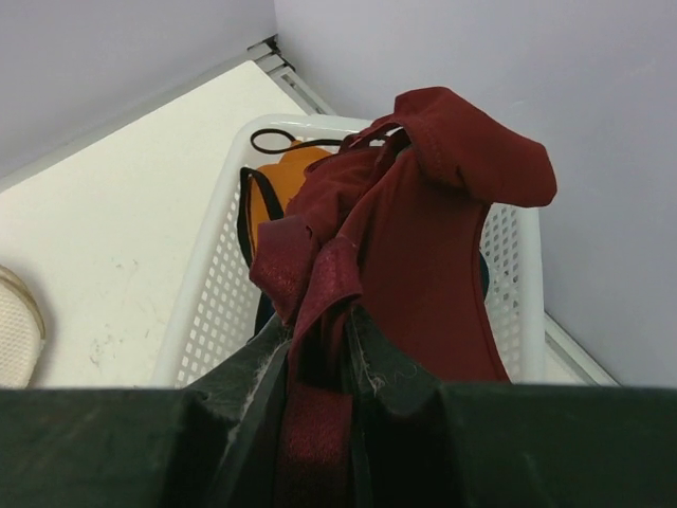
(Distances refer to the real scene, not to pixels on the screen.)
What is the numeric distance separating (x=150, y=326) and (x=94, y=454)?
0.445m

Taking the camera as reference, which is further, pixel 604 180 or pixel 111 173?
pixel 111 173

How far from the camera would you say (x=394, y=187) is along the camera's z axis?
0.150 metres

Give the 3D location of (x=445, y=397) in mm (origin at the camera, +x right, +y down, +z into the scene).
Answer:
(8, 10, 34)

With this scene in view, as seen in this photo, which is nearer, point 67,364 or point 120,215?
point 67,364

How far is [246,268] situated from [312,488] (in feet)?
1.082

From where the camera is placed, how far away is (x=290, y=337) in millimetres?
107

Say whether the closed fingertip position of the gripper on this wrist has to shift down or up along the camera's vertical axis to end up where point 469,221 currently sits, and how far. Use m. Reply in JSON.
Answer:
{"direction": "up", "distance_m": 0.030}

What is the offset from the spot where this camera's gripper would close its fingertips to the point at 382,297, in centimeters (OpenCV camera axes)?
(2.1, -0.3, 1.0)

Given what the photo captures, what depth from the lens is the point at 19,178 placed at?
51.6cm

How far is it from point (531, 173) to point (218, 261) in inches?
10.62

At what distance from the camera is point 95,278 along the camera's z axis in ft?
1.511

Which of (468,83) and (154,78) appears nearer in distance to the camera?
(468,83)

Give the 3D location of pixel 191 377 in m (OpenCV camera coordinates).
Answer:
(-0.109, 0.091, 0.338)

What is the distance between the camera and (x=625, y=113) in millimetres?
309

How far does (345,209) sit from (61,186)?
483mm

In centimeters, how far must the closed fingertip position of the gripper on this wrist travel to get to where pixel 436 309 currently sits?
4.5

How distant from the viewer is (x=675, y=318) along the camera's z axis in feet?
1.228

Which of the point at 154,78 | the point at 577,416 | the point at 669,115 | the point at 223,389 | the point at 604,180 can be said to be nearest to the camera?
the point at 577,416

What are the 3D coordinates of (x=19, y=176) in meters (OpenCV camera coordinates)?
(-0.368, -0.090, 0.517)

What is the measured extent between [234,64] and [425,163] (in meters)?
0.534

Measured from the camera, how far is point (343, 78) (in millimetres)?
567

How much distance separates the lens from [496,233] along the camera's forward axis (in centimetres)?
41.0

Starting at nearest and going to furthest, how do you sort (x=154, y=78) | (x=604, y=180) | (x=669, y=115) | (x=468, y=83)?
(x=669, y=115), (x=604, y=180), (x=468, y=83), (x=154, y=78)

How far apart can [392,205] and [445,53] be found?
315 millimetres

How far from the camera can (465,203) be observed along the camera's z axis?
0.166m

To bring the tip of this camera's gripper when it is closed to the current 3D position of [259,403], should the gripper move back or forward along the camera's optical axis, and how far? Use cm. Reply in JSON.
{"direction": "back", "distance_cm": 8.3}
